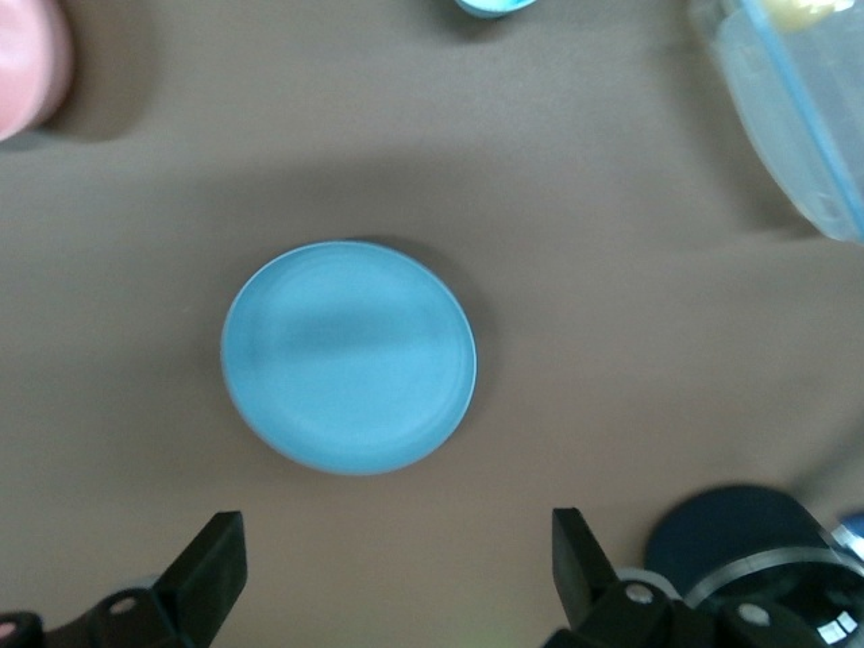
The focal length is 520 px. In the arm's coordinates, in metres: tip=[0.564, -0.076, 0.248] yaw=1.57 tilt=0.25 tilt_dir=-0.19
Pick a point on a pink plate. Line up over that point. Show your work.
Pink plate: at (34, 33)
Where the gripper would land: (433, 286)
Offset right in the picture ≈ -0.259 m
Offset up in the picture ≈ 0.175 m
Picture right, in the arm's axes = (cos(yaw), sin(yaw)) = (cos(1.57), sin(1.57)) = (0.001, 1.000)
Picture up, in the arm's axes = (-sin(yaw), cos(yaw)) = (-1.000, 0.001)
Move = offset right × picture right + offset up × picture up = -0.259 × (0.001, 1.000) + 0.175 × (-1.000, 0.001) = (-0.175, -0.259) m
New position = tip + move = (0.564, -0.076) + (-0.175, -0.259) = (0.389, -0.335) m
Length of the move = √((-0.175)² + (-0.259)²) = 0.313 m
Lined up to begin with (within 0.02 m)? 0.313 ≥ 0.02, so no
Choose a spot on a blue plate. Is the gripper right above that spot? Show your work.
Blue plate: at (348, 354)
Where the gripper would land: (433, 286)
Offset right in the picture ≈ -0.070 m
Offset up in the picture ≈ -0.058 m
Picture right, in the arm's axes = (cos(yaw), sin(yaw)) = (cos(1.57), sin(1.57)) = (0.001, 1.000)
Picture up, in the arm's axes = (-sin(yaw), cos(yaw)) = (-1.000, 0.001)
Move = offset right × picture right + offset up × picture up = -0.070 × (0.001, 1.000) + (-0.058) × (-1.000, 0.001) = (0.058, -0.070) m
New position = tip + move = (0.564, -0.076) + (0.058, -0.070) = (0.622, -0.146) m
Length of the move = √(0.058² + (-0.070)²) = 0.091 m
Lined up (within 0.02 m)? 0.091 ≥ 0.02, so no
